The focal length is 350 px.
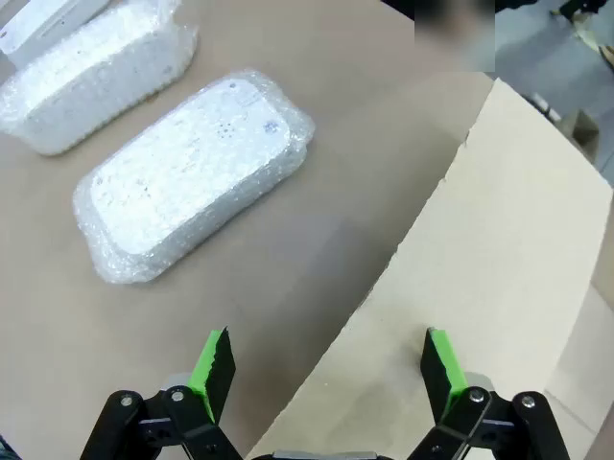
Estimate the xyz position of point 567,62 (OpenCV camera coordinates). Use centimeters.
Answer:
(137.1, -92.8, 128.7)

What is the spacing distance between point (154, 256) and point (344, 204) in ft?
0.476

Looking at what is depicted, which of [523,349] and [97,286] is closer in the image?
[523,349]

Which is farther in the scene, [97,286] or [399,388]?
[97,286]

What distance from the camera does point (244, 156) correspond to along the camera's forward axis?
0.694 feet

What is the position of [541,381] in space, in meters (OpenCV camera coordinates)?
(0.125, 0.077, 0.145)

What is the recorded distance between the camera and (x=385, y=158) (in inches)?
10.94

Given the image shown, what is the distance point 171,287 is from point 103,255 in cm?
6.1

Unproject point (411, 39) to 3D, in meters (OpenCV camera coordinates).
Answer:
(0.106, -0.204, 0.306)

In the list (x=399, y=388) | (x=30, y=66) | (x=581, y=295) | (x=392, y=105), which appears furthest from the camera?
(x=392, y=105)

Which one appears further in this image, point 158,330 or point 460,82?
point 460,82

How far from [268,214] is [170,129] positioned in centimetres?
9.6

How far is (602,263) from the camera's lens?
245 mm

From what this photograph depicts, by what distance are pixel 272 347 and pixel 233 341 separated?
0.029 metres

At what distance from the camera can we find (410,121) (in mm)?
287

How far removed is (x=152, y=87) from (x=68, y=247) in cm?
15.0

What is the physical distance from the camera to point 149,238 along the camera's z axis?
0.644ft

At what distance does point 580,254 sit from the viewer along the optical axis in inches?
6.25

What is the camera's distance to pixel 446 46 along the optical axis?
1.018ft

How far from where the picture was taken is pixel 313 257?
0.258m

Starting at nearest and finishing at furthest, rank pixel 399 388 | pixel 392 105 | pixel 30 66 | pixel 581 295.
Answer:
pixel 399 388, pixel 581 295, pixel 30 66, pixel 392 105

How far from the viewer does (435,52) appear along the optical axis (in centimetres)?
30.6

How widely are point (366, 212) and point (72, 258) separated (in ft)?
0.793
